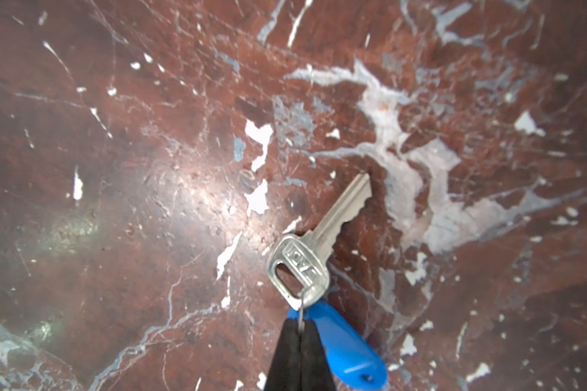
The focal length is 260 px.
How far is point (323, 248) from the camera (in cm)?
9.7
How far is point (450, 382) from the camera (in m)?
0.105
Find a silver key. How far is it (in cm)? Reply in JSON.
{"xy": [304, 253], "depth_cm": 9.6}
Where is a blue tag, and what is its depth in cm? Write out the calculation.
Position in the image: (355, 361)
Opposite edges: (305, 310), (379, 389)
Size in the image = sqrt((379 - 305)**2 + (389 - 310)**2) = 108 px
Real size ~ 4.1 cm
Depth = focal length * real size / size in the image = 260 * 4.1 / 108 = 9.9 cm
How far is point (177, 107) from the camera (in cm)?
10.1
